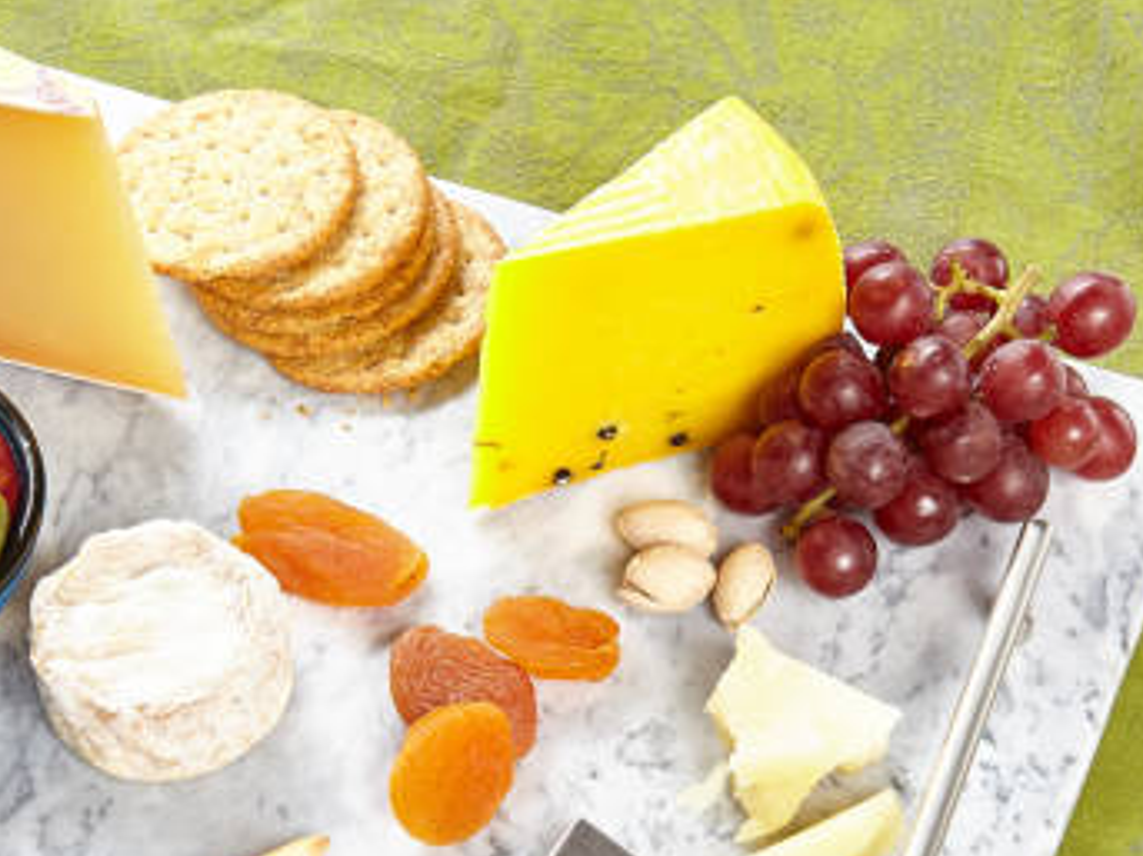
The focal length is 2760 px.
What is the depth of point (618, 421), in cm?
65.7
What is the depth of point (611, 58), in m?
0.78
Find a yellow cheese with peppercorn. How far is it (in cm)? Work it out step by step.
Location: (654, 308)
Edge pixels: (471, 484), (804, 168)
Size in pixels = √((804 − 471)² + (484 − 168)²) = 459 px
Physical size ≈ 10.3 cm
Depth = focal length × physical size / size in pixels = 2760 × 10.3 / 459 = 61.9 cm
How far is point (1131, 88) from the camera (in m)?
0.76
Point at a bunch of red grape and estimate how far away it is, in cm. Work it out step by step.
Location: (931, 408)
Edge pixels: (738, 511), (1134, 298)
Size in pixels = √((1134 − 738)² + (511 − 298)²) = 450 px
Physical size ≈ 10.4 cm
Depth = focal length × physical size / size in pixels = 2760 × 10.4 / 450 = 63.8 cm
